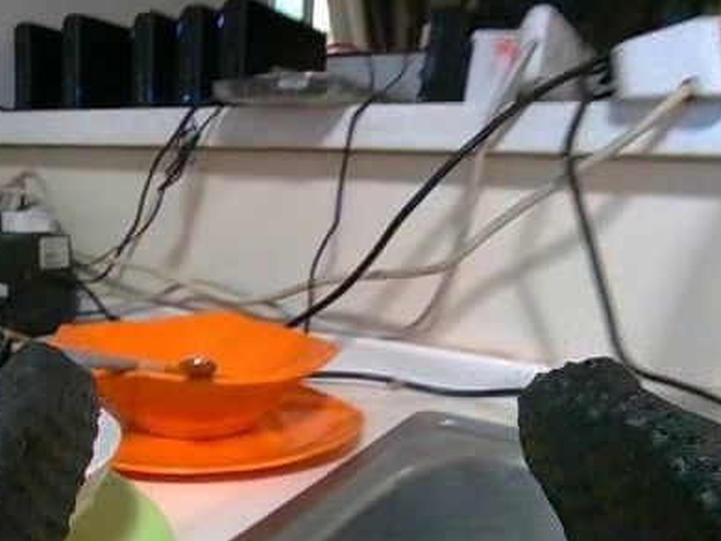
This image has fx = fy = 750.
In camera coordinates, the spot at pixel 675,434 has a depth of 3.1 in.
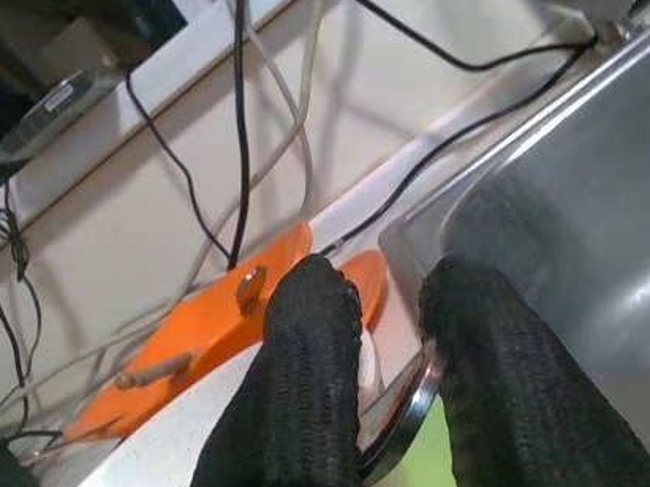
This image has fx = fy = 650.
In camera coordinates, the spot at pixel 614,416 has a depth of 2.7 in.
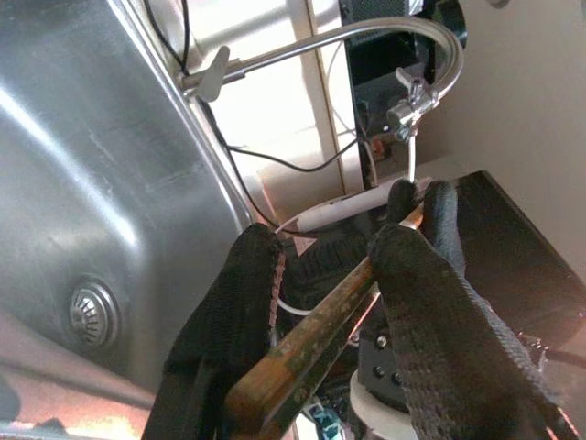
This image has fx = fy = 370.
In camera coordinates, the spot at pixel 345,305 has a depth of 3.3 in.
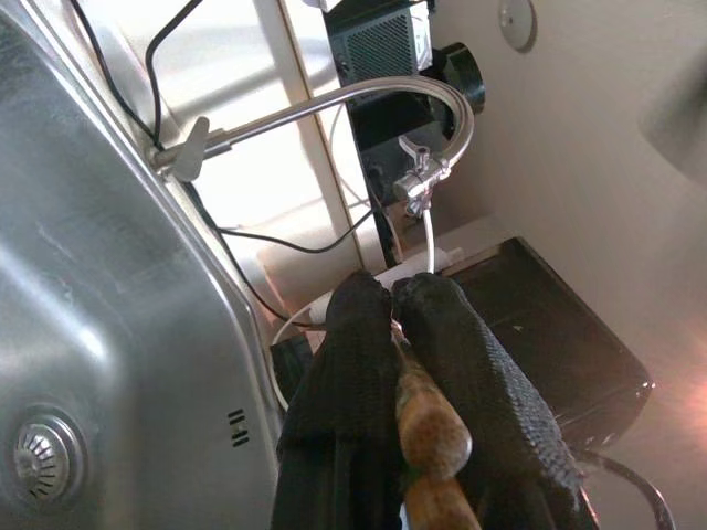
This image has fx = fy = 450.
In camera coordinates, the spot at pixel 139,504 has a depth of 18.6 in.
